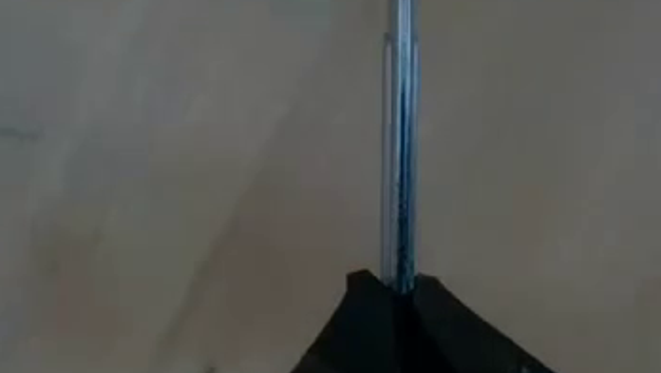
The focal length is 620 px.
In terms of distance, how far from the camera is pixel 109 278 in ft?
0.522

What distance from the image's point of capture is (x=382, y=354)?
0.244ft

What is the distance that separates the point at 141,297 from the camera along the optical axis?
0.160 metres

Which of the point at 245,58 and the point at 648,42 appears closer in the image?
the point at 245,58

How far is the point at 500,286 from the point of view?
0.183 meters

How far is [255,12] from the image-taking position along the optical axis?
0.550 feet

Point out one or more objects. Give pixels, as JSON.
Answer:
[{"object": "silver wrench", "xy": [401, 78]}]

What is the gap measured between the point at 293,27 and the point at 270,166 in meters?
0.038

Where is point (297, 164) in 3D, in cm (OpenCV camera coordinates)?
(-0.9, -0.6, 17.0)

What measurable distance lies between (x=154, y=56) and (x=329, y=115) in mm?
49

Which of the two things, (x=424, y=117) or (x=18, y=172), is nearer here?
(x=18, y=172)

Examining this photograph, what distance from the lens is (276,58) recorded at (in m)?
0.169

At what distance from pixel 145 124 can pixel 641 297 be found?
0.158 m

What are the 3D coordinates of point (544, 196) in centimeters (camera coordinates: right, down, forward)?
(6.4, 0.3, 18.6)

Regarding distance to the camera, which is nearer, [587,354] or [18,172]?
[18,172]

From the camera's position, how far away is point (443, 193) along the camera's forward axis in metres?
0.179

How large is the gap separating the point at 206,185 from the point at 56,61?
49mm

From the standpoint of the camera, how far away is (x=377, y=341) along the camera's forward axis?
7.9 cm
